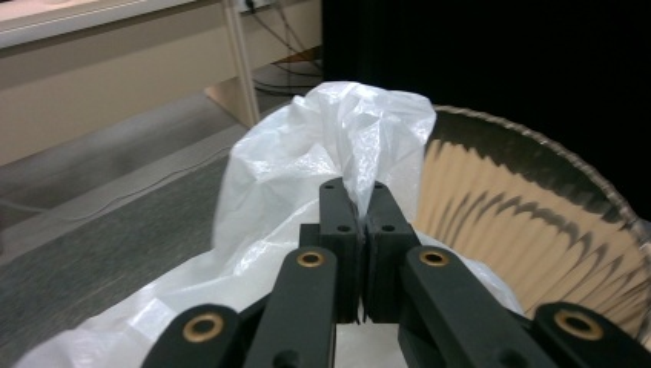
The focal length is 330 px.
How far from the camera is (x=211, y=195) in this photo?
1445 mm

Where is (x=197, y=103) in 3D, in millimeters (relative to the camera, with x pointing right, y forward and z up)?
(-778, 2021, 493)

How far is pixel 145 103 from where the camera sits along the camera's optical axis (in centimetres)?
134.4

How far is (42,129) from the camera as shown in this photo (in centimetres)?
115.8

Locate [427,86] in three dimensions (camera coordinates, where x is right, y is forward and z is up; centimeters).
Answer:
(40.9, 132.9, 39.2)

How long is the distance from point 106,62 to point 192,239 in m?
0.712

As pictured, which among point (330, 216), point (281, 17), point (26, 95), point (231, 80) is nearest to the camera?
point (330, 216)

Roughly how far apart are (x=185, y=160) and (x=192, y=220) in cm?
41.2

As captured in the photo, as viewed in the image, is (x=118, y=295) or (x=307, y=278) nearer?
(x=307, y=278)

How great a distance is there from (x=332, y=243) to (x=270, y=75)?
219.5 cm

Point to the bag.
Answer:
(330,146)

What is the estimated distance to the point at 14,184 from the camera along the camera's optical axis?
152.5 cm

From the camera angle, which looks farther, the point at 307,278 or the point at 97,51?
the point at 97,51

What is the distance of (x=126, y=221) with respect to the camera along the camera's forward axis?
134.8 centimetres

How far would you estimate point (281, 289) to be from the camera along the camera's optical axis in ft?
0.208

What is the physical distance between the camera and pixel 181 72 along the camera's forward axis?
1.375 m

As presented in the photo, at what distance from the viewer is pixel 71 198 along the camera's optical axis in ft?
4.770

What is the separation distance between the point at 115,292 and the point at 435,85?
1378 mm
